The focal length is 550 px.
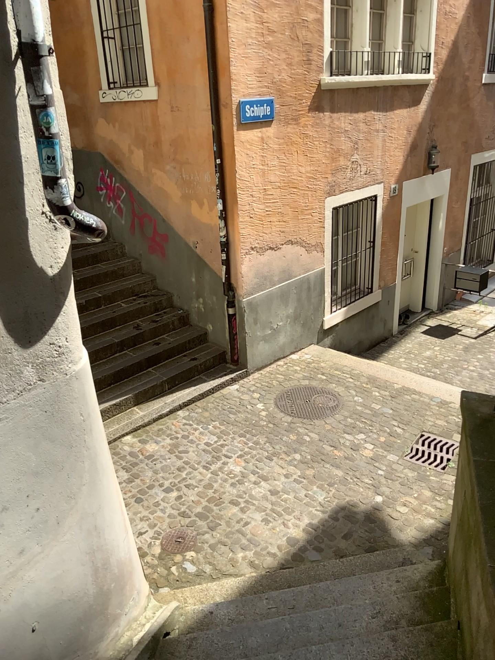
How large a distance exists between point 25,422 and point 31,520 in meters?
0.37

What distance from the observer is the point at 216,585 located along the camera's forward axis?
11.3 feet

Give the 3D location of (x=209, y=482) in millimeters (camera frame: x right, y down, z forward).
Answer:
(-338, 1312, 4660)

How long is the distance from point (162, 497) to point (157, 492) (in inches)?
3.8

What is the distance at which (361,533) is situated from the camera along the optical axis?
3908 millimetres

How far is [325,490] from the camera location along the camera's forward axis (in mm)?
4527

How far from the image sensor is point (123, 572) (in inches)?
102

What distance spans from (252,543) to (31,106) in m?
3.22

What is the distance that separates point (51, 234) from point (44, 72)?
0.48 m

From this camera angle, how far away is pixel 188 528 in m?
4.05

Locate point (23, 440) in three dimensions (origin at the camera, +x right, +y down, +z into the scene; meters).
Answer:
(-0.77, 0.39, 1.87)

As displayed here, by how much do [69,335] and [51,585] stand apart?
0.96 metres

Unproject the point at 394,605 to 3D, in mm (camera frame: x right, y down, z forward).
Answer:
(760, 1447, 2850)

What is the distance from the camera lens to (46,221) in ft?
5.76

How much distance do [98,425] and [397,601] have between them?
1.88 m

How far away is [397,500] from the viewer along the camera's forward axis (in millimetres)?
4363

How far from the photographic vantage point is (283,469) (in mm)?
4863

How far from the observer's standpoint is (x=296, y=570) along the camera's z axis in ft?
11.5
